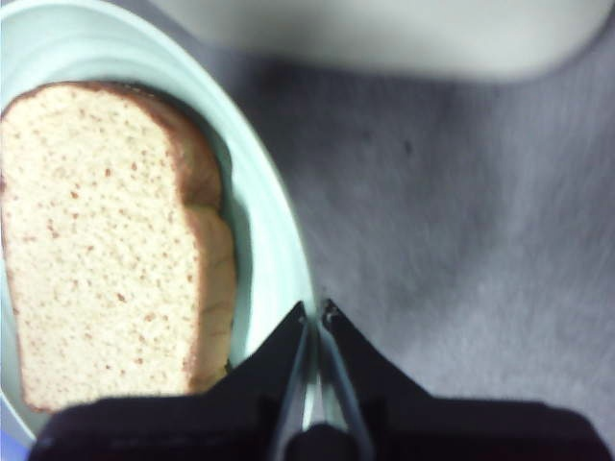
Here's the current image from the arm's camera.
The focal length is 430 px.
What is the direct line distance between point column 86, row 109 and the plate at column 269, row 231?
The distance from point column 86, row 109 to the plate at column 269, row 231 is 79 millimeters.
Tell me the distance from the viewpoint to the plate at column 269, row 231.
The depth of the plate at column 269, row 231 is 159 millimeters.
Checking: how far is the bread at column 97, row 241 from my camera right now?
The bread at column 97, row 241 lies at roughly 167 millimeters from the camera.
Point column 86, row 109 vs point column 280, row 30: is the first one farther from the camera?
no
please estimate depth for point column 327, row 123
The estimated depth of point column 327, row 123 from the camera is 256 millimeters.
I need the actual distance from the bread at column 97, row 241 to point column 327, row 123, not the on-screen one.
A straight line from the bread at column 97, row 241 to point column 327, row 123 would be 144 millimeters long.
